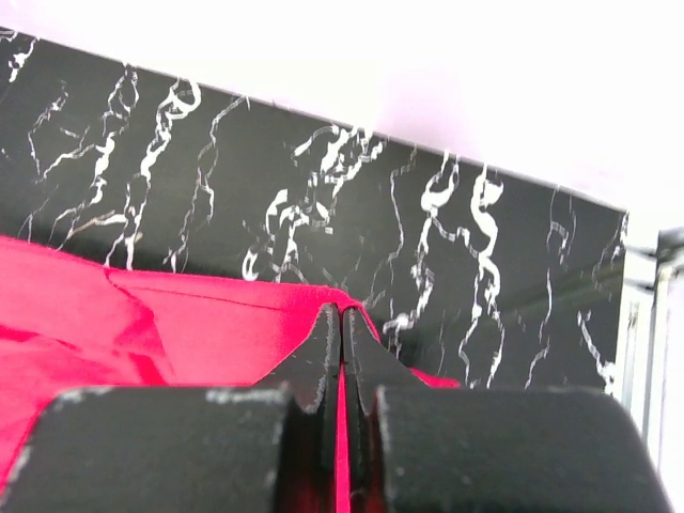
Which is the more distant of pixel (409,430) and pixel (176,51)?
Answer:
Pixel (176,51) sits farther back.
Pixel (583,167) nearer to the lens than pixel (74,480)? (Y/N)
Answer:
N
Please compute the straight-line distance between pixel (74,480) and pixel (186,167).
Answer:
Around 32.0 centimeters, point to point.
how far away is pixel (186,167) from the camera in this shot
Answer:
Around 32.0 centimeters.
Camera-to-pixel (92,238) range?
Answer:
Approximately 30.0 centimeters.
